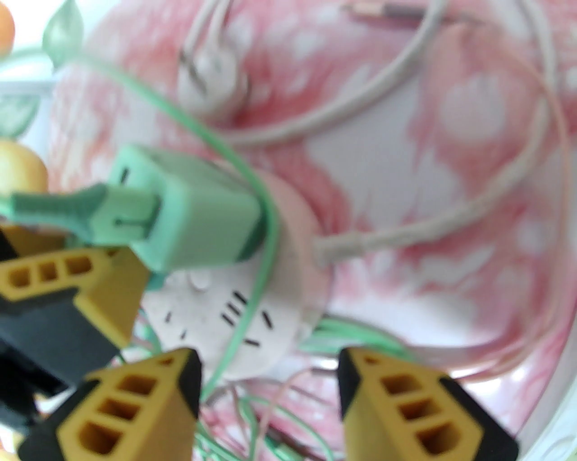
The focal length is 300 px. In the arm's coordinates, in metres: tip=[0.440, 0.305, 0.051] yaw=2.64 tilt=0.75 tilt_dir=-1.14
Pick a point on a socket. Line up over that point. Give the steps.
Socket: pixel (216, 314)
Spot straight below the gripper: (338, 321)
Error right in the image ≈ -0.040 m
Error up in the image ≈ 0.007 m
Image right, in the arm's axes = (cos(yaw), sin(yaw)) = (cos(2.64), sin(2.64)) = (-0.877, 0.481)
Image up, in the arm's axes = (-sin(yaw), cos(yaw)) = (-0.481, -0.877)
Move = error right * image right + error up * image up = -0.040 * (-0.877, 0.481) + 0.007 * (-0.481, -0.877) = (0.032, -0.025) m
New position = tip + move = (0.440, 0.305) + (0.032, -0.025) = (0.472, 0.280) m
Distance to move = sqrt(0.032^2 + (-0.025)^2) = 0.041 m
Lined up to begin with (within 0.02 m)? 0.041 >= 0.02, so no
